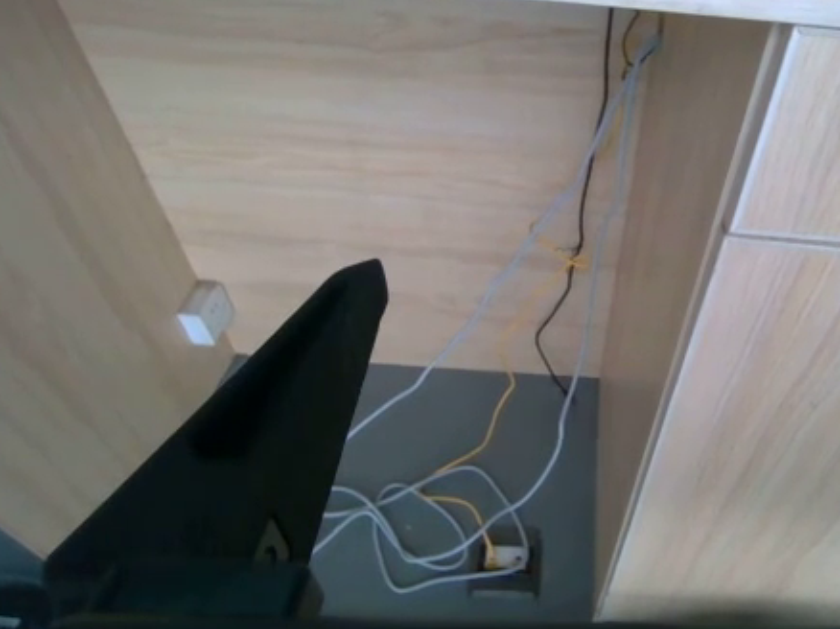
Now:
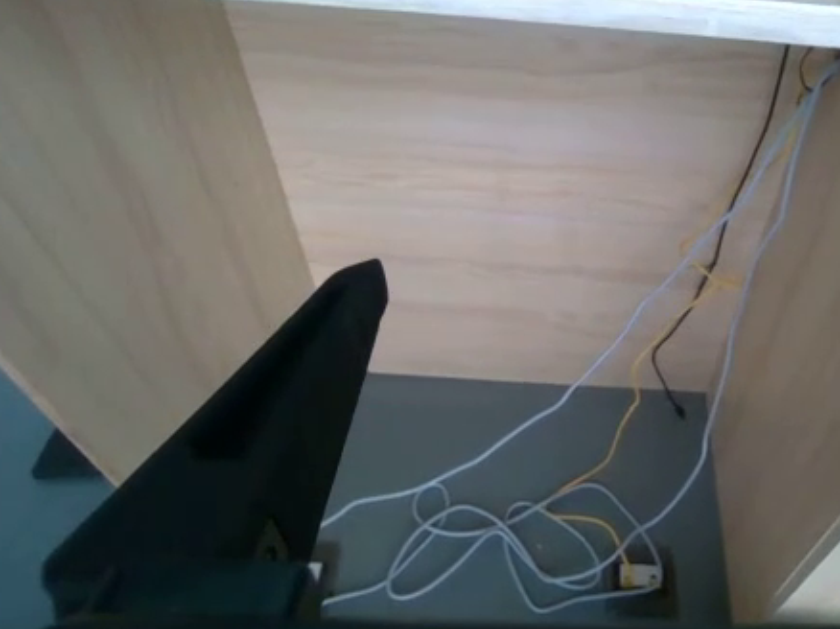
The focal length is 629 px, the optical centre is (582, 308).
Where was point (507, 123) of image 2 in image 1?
[350, 101]
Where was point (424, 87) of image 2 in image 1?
[262, 63]
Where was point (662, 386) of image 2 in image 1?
[547, 371]
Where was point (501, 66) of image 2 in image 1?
[333, 42]
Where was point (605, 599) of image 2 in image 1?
[467, 580]
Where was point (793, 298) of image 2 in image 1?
[628, 277]
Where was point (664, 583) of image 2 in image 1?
[529, 565]
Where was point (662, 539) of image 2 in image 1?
[532, 521]
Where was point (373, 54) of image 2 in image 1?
[205, 30]
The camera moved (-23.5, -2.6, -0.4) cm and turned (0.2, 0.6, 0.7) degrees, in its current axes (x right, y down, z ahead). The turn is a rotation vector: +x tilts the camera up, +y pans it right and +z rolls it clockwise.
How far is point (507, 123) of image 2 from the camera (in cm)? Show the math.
In image 1: (350, 101)
Lens distortion: small
Without the rotation = (350, 101) rotated by (-0.2, -0.6, -0.7) degrees = (340, 106)
Disparity in x = 340 - 507 = -167 px
Pixels from centre = 340 - 582 = -242 px
Depth = (focal length × move right - pixels from centre × move ahead) / disparity = (629 × (-23.5) - (-242) × (-0.4)) / (-167) = (-14781.5 - 96.8) / (-167) = -14878.3 / (-167) = 89.1 cm
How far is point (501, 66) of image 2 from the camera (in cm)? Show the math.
In image 1: (333, 42)
Lens distortion: small
Without the rotation = (333, 42) rotated by (-0.2, -0.6, -0.7) degrees = (322, 47)
Disparity in x = 322 - 501 = -179 px
Pixels from centre = 322 - 582 = -260 px
Depth = (focal length × move right - pixels from centre × move ahead) / disparity = (629 × (-23.5) - (-260) × (-0.4)) / (-179) = (-14781.5 - 104) / (-179) = -14885.5 / (-179) = 83.2 cm
